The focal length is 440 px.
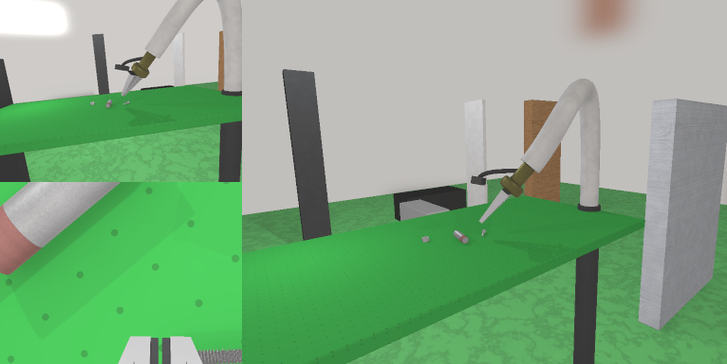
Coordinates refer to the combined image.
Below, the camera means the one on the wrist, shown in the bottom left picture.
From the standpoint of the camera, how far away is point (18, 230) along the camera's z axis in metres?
0.153

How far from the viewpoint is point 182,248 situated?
15.9 cm

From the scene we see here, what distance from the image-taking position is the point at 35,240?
6.17 inches

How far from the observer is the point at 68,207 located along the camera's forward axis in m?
0.153

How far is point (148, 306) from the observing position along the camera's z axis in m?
0.160

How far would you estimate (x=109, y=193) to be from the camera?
168 millimetres

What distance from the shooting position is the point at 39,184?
152 mm

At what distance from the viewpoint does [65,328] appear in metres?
0.167

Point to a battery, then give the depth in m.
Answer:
(61,193), 0.151 m
